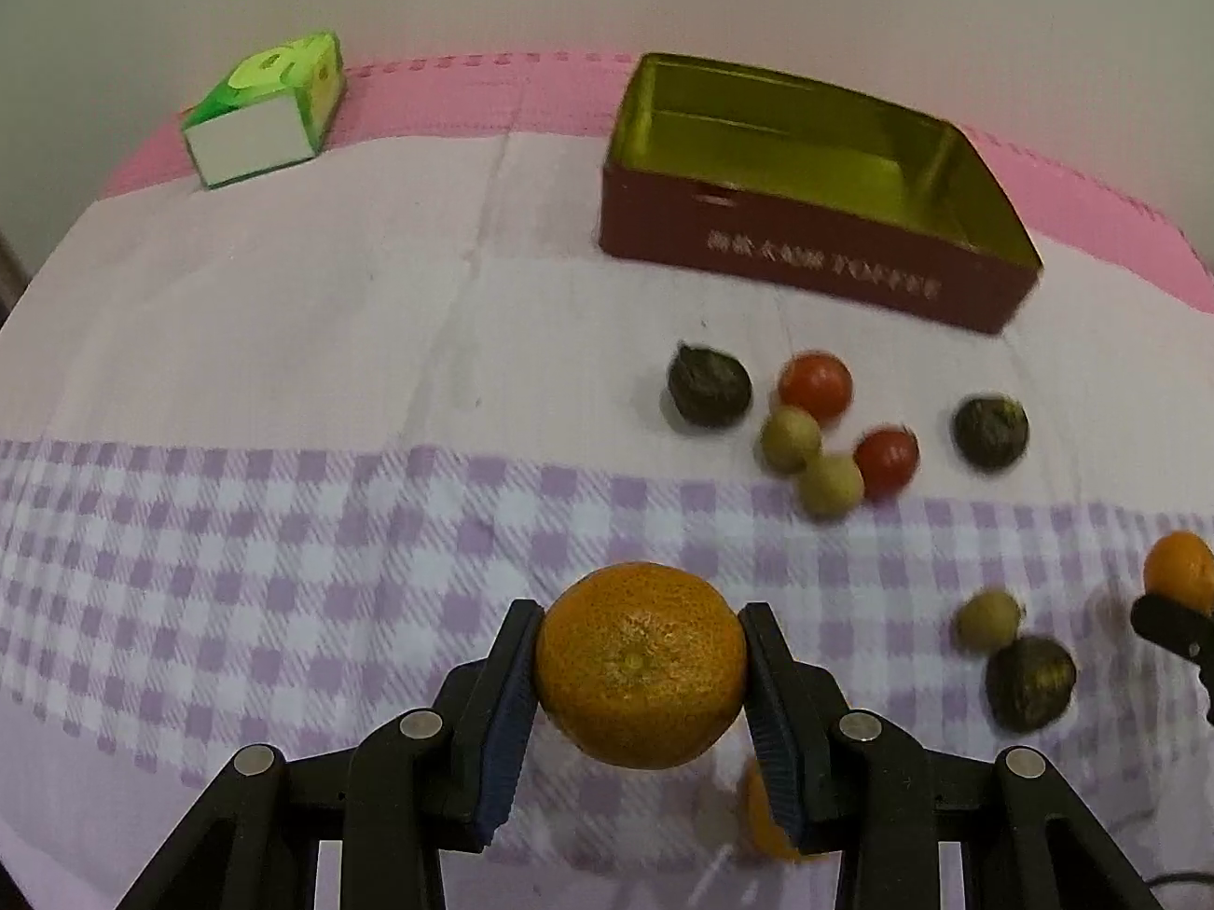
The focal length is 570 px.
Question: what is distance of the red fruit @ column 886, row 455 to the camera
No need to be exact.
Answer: Roughly 8 inches.

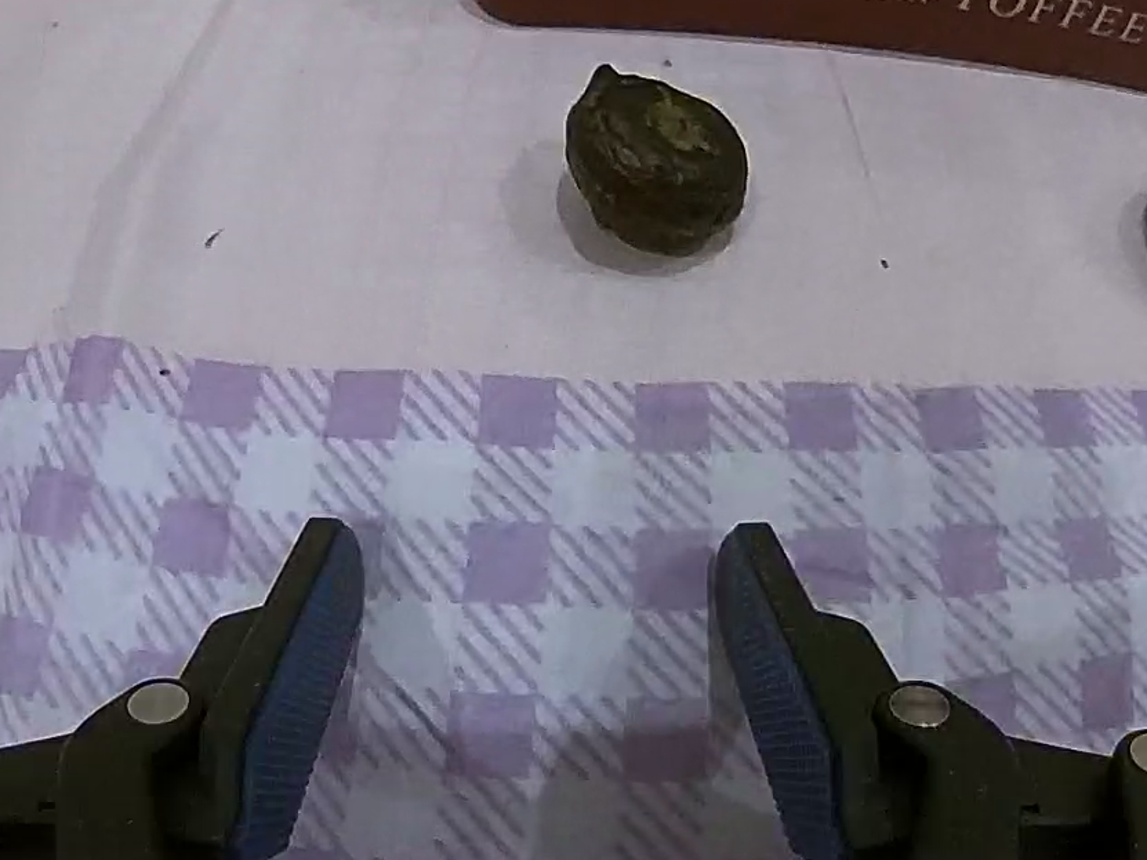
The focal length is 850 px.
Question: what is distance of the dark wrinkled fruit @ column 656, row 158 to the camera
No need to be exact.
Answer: Roughly 5 inches.

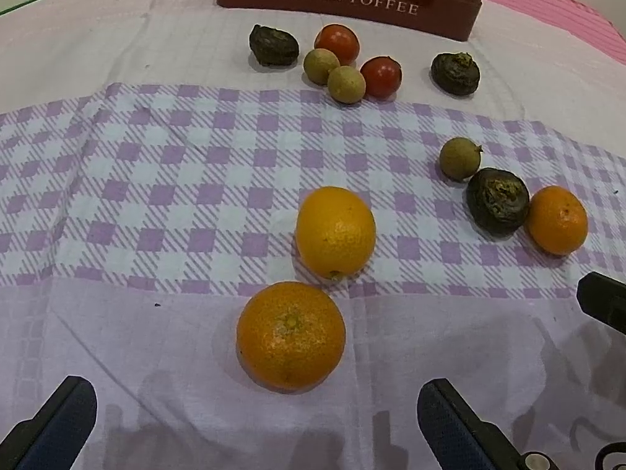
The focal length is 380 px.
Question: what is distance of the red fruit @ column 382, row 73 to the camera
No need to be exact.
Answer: Roughly 8 inches.

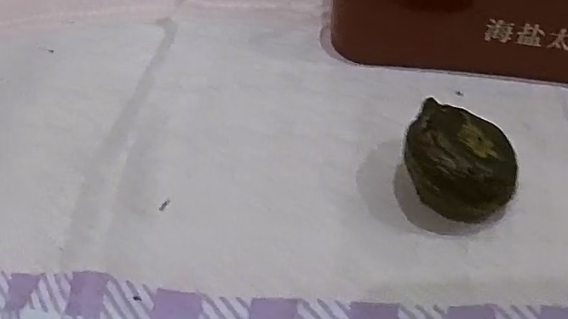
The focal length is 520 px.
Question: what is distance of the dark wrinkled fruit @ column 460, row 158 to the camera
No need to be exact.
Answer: Roughly 5 inches.

